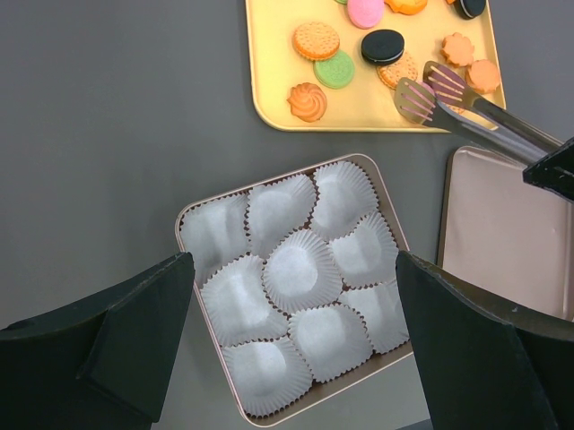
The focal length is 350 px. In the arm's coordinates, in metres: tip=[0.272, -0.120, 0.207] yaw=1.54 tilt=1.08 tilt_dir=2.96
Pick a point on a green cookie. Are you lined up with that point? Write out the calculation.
Green cookie: at (334, 72)
Where the gripper would land if lowered vertically: (247, 272)
Error right in the picture ≈ 0.086 m
Error up in the picture ≈ 0.207 m
Picture right, in the arm's axes = (cos(yaw), sin(yaw)) = (cos(1.54), sin(1.54)) = (0.031, 1.000)
Picture up, in the arm's axes = (-sin(yaw), cos(yaw)) = (-1.000, 0.031)
Move = error right * picture right + error up * picture up = 0.086 * (0.031, 1.000) + 0.207 * (-1.000, 0.031) = (-0.204, 0.092) m
Goal = tip + move = (0.272, -0.120) + (-0.204, 0.092) = (0.068, -0.028) m
Distance to move = sqrt((-0.204)^2 + 0.092^2) = 0.224 m
Lined up (within 0.02 m)? 0.224 >= 0.02, so no
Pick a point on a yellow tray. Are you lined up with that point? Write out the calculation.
Yellow tray: at (361, 107)
Where the gripper would land if lowered vertically: (247, 272)
Error right in the picture ≈ 0.121 m
Error up in the picture ≈ 0.176 m
Picture right, in the arm's axes = (cos(yaw), sin(yaw)) = (cos(1.54), sin(1.54)) = (0.031, 1.000)
Picture up, in the arm's axes = (-sin(yaw), cos(yaw)) = (-1.000, 0.031)
Move = error right * picture right + error up * picture up = 0.121 * (0.031, 1.000) + 0.176 * (-1.000, 0.031) = (-0.172, 0.126) m
Goal = tip + move = (0.272, -0.120) + (-0.172, 0.126) = (0.100, 0.006) m
Distance to move = sqrt((-0.172)^2 + 0.126^2) = 0.213 m
Lined up (within 0.02 m)? 0.213 >= 0.02, so no
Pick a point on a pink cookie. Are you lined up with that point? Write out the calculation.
Pink cookie: at (365, 12)
Where the gripper would land if lowered vertically: (247, 272)
Error right in the picture ≈ 0.122 m
Error up in the picture ≈ 0.278 m
Picture right, in the arm's axes = (cos(yaw), sin(yaw)) = (cos(1.54), sin(1.54)) = (0.031, 1.000)
Picture up, in the arm's axes = (-sin(yaw), cos(yaw)) = (-1.000, 0.031)
Move = error right * picture right + error up * picture up = 0.122 * (0.031, 1.000) + 0.278 * (-1.000, 0.031) = (-0.274, 0.131) m
Goal = tip + move = (0.272, -0.120) + (-0.274, 0.131) = (-0.002, 0.011) m
Distance to move = sqrt((-0.274)^2 + 0.131^2) = 0.304 m
Lined up (within 0.02 m)? 0.304 >= 0.02, so no
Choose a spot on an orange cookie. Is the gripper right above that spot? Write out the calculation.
Orange cookie: at (316, 39)
Where the gripper would land if lowered vertically: (247, 272)
Error right in the picture ≈ 0.064 m
Error up in the picture ≈ 0.233 m
Picture right, in the arm's axes = (cos(yaw), sin(yaw)) = (cos(1.54), sin(1.54)) = (0.031, 1.000)
Picture up, in the arm's axes = (-sin(yaw), cos(yaw)) = (-1.000, 0.031)
Move = error right * picture right + error up * picture up = 0.064 * (0.031, 1.000) + 0.233 * (-1.000, 0.031) = (-0.231, 0.071) m
Goal = tip + move = (0.272, -0.120) + (-0.231, 0.071) = (0.041, -0.049) m
Distance to move = sqrt((-0.231)^2 + 0.071^2) = 0.242 m
Lined up (within 0.02 m)? 0.242 >= 0.02, so no
